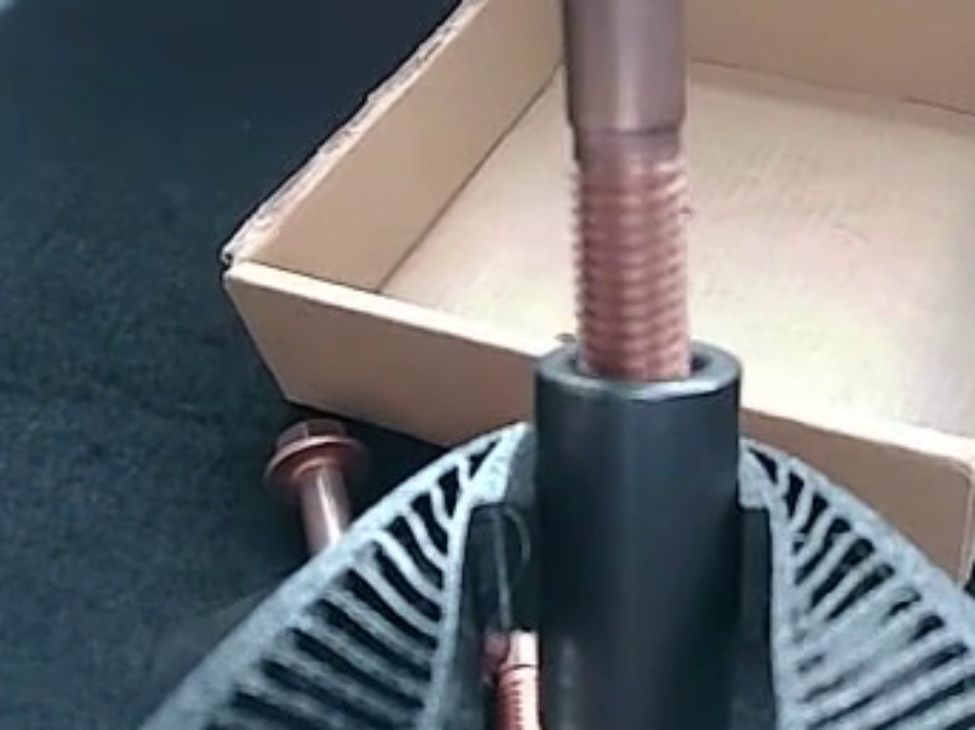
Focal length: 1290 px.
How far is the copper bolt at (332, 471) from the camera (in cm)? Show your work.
True size ≈ 1.8 cm
Edge pixels: (287, 500), (364, 451)
Size in pixels = √((364 - 287)² + (500 - 451)²) = 91 px
Distance from the camera = focal length · true size / size in pixels = 1290 · 1.8 / 91 = 25.5 cm
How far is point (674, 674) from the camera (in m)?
0.12
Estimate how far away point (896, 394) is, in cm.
28.1
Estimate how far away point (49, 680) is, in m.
0.25
